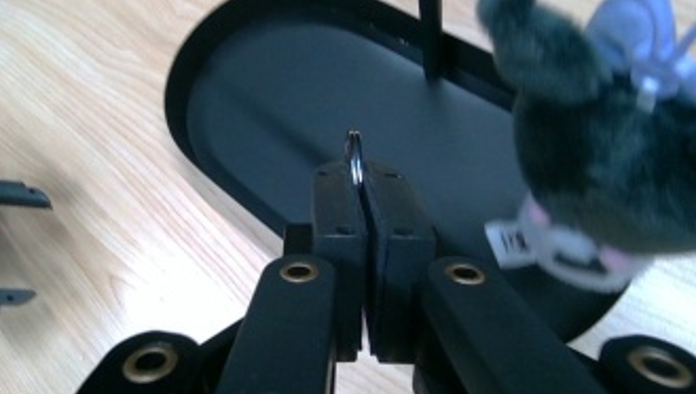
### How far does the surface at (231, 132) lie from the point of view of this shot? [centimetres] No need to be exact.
31 centimetres

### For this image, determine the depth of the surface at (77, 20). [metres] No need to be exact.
0.38 metres

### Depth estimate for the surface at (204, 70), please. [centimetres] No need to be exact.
33 centimetres

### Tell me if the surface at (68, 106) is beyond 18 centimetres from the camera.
Yes

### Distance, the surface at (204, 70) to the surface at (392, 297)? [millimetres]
294 millimetres

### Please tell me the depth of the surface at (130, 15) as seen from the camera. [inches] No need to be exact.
15 inches

